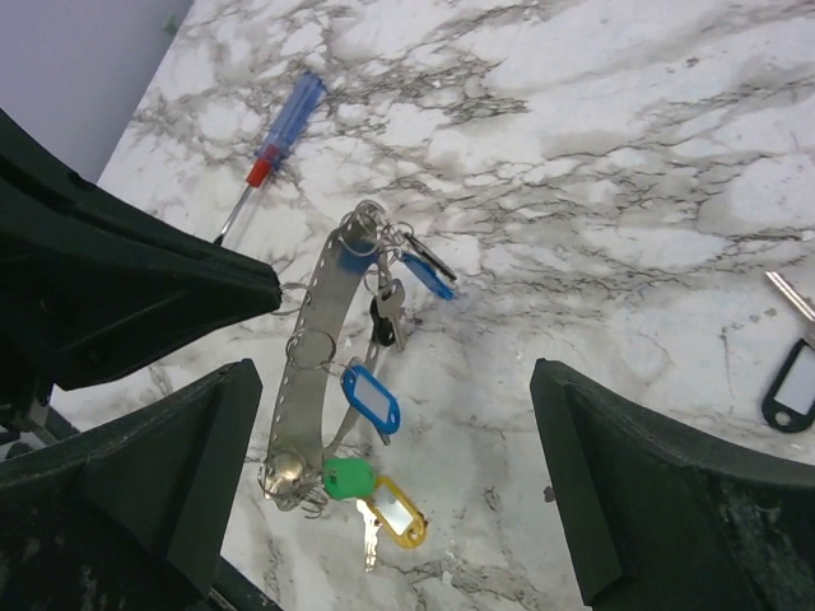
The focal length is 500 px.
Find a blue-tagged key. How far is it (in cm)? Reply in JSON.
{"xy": [414, 264], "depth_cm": 28.3}
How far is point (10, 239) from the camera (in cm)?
14.1
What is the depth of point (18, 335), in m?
0.161
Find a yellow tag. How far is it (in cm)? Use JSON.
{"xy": [395, 509], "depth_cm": 30.4}
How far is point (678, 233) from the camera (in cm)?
28.0
